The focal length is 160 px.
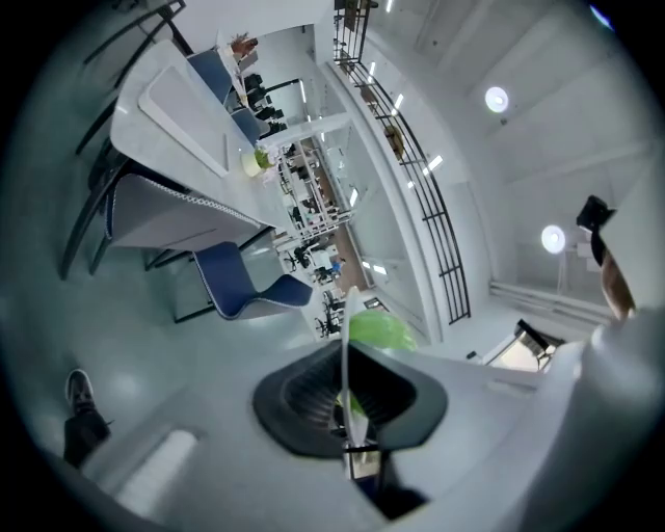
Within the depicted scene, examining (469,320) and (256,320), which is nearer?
(256,320)

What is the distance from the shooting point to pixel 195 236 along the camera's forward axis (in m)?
0.389

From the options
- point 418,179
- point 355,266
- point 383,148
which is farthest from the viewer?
point 355,266

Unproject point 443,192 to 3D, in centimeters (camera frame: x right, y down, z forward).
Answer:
(251.3, -174.3, 323.1)

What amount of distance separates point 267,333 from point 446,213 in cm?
412.9

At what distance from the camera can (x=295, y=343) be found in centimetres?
244.2

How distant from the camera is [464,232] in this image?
3294 mm

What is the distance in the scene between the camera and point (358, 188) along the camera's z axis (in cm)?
471.0

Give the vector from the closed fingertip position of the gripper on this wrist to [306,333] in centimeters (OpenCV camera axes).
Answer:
(-74.5, 144.8, 308.5)

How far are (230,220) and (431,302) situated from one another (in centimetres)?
369.8

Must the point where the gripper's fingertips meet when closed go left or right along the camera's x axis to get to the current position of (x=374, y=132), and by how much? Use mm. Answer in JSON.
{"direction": "right", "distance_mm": 711}

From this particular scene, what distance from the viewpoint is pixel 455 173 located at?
3.392 m

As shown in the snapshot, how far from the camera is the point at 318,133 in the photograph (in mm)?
2829

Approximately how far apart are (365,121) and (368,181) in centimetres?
154.2

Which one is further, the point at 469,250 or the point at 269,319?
the point at 469,250

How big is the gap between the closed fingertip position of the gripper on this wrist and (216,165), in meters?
0.637

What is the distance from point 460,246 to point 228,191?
441.2cm

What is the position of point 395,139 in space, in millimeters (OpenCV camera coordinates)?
(1356, -3058, 3137)

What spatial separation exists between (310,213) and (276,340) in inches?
95.87

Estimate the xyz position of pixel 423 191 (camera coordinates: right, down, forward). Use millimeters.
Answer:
(1878, -1634, 3112)

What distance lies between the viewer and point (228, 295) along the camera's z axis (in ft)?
2.352

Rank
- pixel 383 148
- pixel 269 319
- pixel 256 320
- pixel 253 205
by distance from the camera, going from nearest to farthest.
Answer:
1. pixel 253 205
2. pixel 256 320
3. pixel 269 319
4. pixel 383 148

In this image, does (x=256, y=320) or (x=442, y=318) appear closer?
(x=256, y=320)

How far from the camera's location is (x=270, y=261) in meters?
2.742

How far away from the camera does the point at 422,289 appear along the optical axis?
10.043 ft

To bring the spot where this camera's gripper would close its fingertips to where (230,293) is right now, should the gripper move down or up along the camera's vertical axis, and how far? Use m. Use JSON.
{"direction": "down", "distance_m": 0.107}

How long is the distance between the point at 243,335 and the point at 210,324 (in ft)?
1.352
